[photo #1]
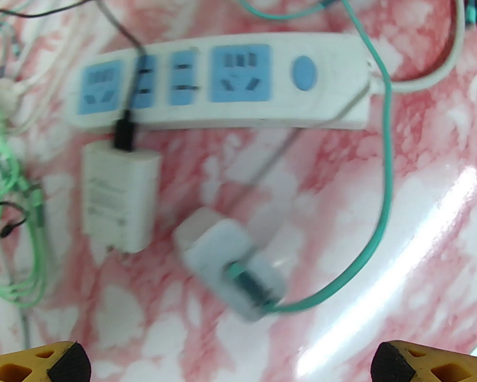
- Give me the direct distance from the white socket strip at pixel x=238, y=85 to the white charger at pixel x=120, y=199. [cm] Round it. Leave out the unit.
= 9
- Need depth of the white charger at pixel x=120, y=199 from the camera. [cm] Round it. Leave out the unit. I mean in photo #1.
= 18
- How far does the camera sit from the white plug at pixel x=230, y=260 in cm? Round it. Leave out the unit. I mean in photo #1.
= 14
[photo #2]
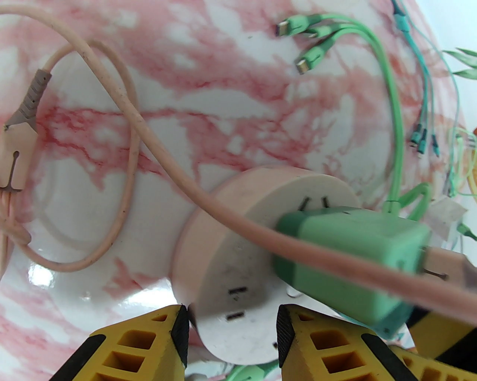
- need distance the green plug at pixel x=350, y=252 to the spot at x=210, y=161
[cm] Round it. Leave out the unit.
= 7
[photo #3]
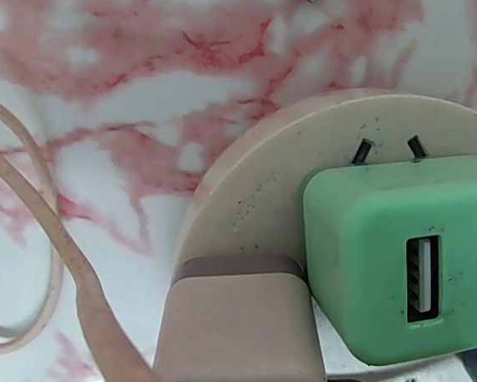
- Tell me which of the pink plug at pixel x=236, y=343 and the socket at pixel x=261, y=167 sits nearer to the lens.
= pink plug
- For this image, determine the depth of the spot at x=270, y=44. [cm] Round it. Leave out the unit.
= 15
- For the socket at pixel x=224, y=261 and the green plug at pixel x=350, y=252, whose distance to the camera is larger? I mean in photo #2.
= socket
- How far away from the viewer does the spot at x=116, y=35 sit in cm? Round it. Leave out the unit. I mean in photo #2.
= 7
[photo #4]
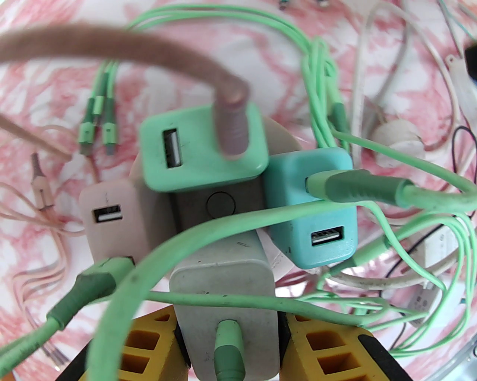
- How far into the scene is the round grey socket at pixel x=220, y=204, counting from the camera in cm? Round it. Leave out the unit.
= 11
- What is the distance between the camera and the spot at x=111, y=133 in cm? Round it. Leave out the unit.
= 14
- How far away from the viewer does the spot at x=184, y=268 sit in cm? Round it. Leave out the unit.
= 7
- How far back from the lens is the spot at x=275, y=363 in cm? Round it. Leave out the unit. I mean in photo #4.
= 7
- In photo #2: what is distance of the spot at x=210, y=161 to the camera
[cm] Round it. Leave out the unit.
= 10
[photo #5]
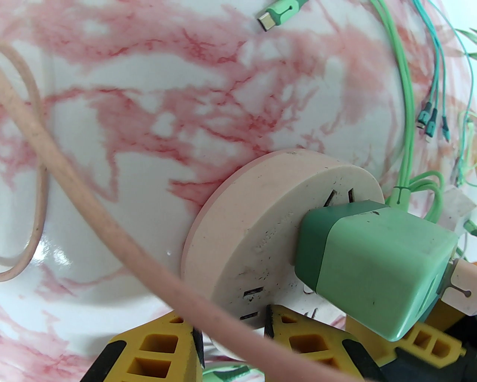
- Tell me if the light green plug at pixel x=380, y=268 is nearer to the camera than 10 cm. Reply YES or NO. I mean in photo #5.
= YES
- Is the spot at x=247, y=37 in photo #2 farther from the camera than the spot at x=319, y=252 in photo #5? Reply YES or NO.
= YES
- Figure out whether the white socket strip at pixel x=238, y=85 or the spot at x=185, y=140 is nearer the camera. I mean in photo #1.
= white socket strip at pixel x=238, y=85
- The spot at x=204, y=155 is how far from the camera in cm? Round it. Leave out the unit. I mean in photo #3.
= 16
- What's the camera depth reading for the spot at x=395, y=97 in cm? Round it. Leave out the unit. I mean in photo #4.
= 14
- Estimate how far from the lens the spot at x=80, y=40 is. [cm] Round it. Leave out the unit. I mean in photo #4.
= 14
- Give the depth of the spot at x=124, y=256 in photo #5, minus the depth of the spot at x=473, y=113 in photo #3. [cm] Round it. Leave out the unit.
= -3
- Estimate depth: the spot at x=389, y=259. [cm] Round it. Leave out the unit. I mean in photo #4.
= 16
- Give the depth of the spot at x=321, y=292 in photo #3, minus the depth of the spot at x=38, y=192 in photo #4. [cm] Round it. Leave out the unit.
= -3
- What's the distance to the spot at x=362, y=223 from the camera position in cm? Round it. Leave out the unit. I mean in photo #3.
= 9
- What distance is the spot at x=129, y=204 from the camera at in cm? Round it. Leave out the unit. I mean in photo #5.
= 8
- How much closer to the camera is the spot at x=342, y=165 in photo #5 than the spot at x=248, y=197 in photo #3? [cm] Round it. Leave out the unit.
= 4
